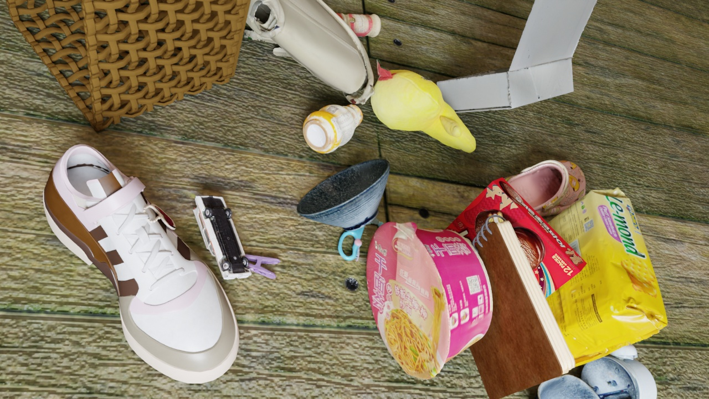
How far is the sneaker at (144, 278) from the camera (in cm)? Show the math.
Opposite edges: (65, 152), (216, 379)
Actual span across the view ≈ 28.7 cm
Span in pixels = sqrt((216 - 65)^2 + (379 - 152)^2) = 273 px
Focal length ≈ 510 px
Distance = focal length * actual span / span in pixels = 510 * 28.7 / 273 = 53.6 cm
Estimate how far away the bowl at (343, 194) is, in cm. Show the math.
Opposite edges: (296, 210), (389, 164)
Actual span across the view ≈ 13.8 cm
Span in pixels = sqrt((389 - 296)^2 + (210 - 164)^2) = 104 px
Distance = focal length * actual span / span in pixels = 510 * 13.8 / 104 = 67.7 cm
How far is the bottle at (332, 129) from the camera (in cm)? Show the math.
Opposite edges: (303, 122), (361, 122)
Actual span across the view ≈ 8.7 cm
Span in pixels = 361 - 303 = 58 px
Distance = focal length * actual span / span in pixels = 510 * 8.7 / 58 = 76.5 cm
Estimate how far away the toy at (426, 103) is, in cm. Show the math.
Opposite edges: (371, 105), (474, 138)
Actual span across the view ≈ 17.4 cm
Span in pixels = sqrt((474 - 371)^2 + (138 - 105)^2) = 108 px
Distance = focal length * actual span / span in pixels = 510 * 17.4 / 108 = 82.2 cm
